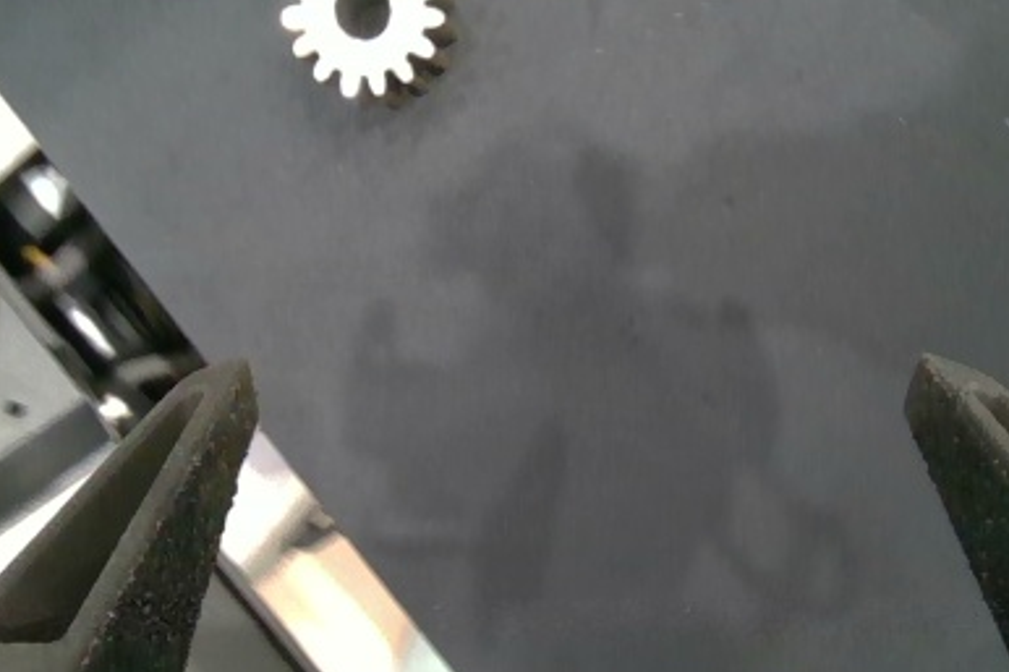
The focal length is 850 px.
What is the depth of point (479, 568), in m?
0.28
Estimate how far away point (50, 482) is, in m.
0.34
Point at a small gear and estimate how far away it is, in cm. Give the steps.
Position in the image: (367, 14)
Edges: (283, 24), (445, 24)
Apparent span = 445 - 283 = 162 px
Real span ≈ 4.2 cm
Depth = focal length * real span / apparent span = 850 * 4.2 / 162 = 22.0 cm
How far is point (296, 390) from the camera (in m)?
0.27
